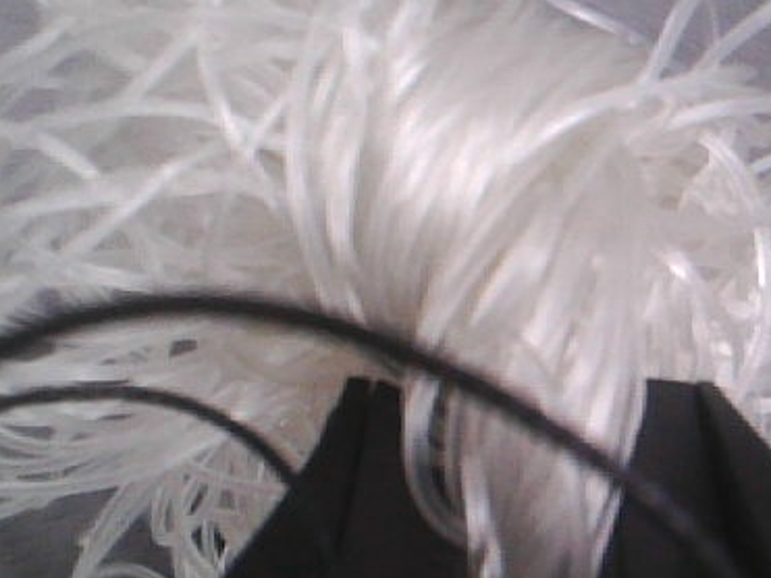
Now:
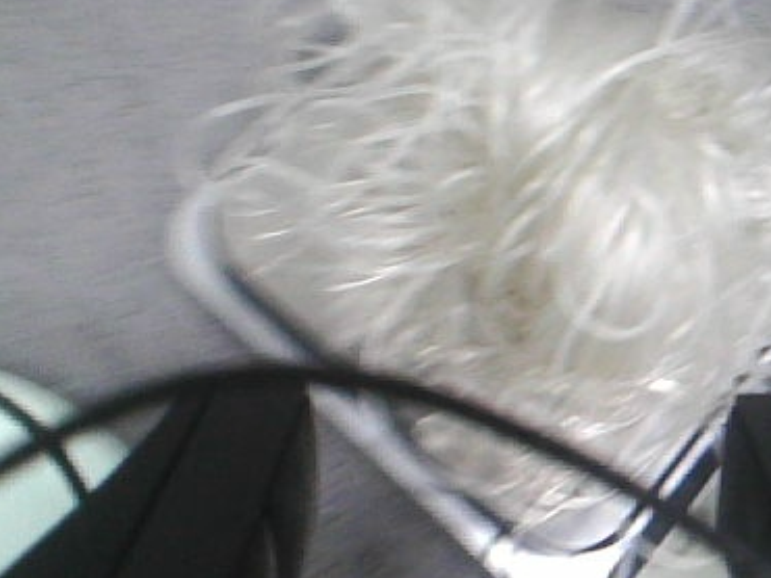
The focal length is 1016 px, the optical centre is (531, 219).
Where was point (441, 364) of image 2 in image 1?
out of view
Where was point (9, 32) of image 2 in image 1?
hidden
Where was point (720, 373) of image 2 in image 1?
out of view
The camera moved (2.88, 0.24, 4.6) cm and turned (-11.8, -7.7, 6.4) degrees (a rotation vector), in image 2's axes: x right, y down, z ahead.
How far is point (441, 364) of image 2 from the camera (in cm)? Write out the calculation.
Match in image 1: out of view, so can't triangulate
Depth ~ 25.9 cm
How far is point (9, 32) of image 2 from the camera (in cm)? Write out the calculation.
Match in image 1: hidden, so can't triangulate
Depth ~ 32.1 cm
